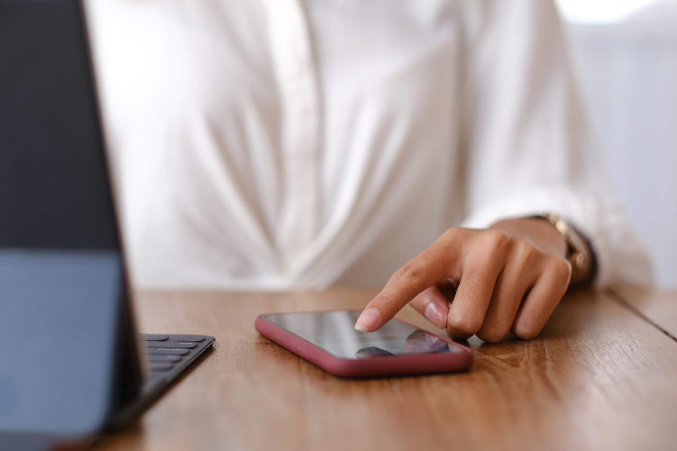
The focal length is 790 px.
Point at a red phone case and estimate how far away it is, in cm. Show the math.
Location: (368, 364)
Endpoints: (256, 329), (468, 368)
Apparent size = √((468 − 256)² + (368 − 329)²) = 216 px
Physical size ≈ 11.6 cm
Distance from the camera = focal length × physical size / apparent size = 790 × 11.6 / 216 = 42.4 cm
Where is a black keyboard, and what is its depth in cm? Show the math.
Location: (162, 368)
Endpoints: (112, 428), (190, 336)
Apparent size = √((190 − 112)² + (428 − 336)²) = 121 px
Physical size ≈ 6.7 cm
Distance from the camera = focal length × physical size / apparent size = 790 × 6.7 / 121 = 43.7 cm
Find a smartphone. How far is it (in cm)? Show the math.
Location: (363, 347)
Endpoints: (255, 324), (470, 361)
Apparent size = √((470 − 255)² + (361 − 324)²) = 218 px
Physical size ≈ 12.4 cm
Distance from the camera = focal length × physical size / apparent size = 790 × 12.4 / 218 = 44.9 cm
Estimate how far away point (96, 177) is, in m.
0.343
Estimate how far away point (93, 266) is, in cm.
34.6
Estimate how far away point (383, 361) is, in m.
0.417
